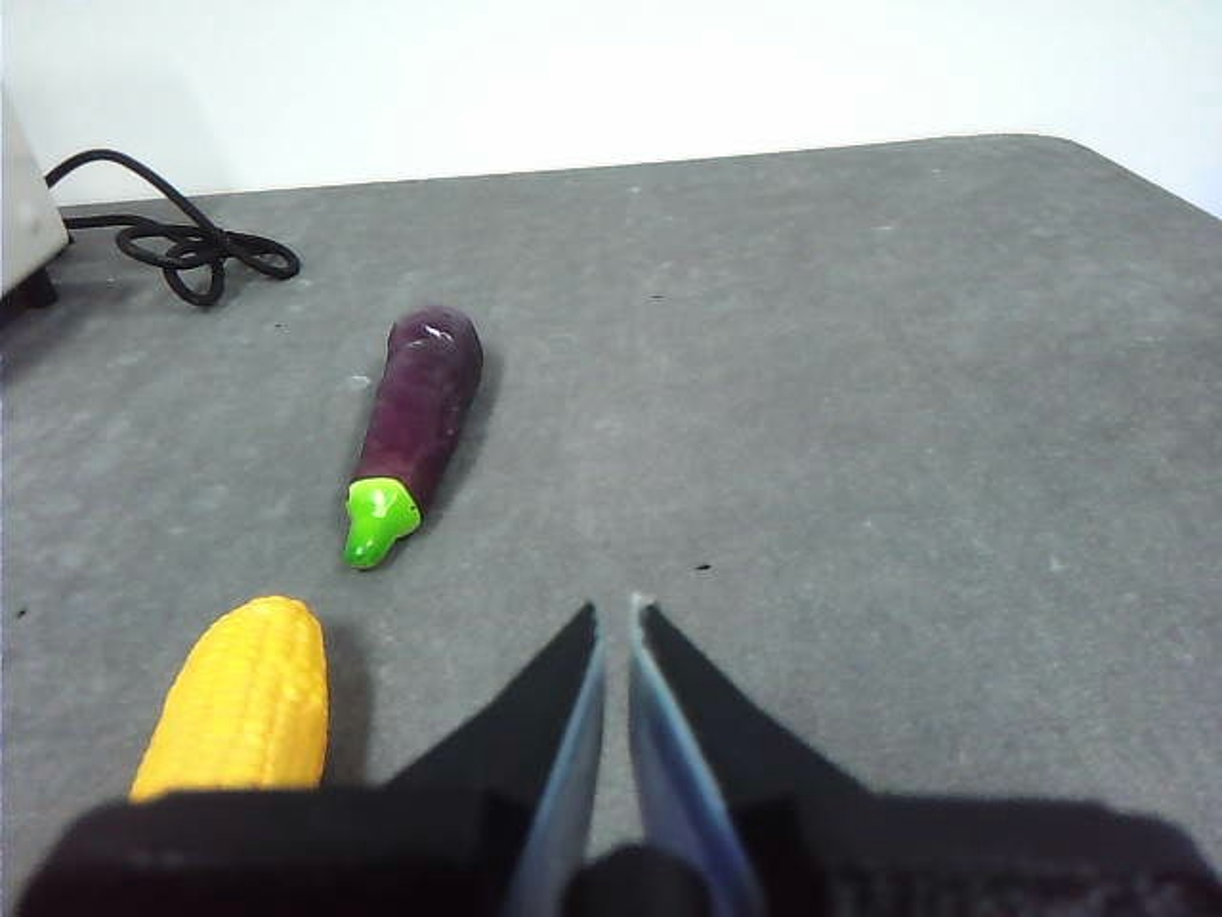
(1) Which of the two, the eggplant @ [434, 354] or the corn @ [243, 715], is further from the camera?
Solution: Looks like the eggplant.
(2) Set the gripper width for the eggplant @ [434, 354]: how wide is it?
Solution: Just about 3.6 cm.
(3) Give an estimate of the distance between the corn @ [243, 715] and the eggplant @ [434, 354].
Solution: Somewhere around 19.7 cm.
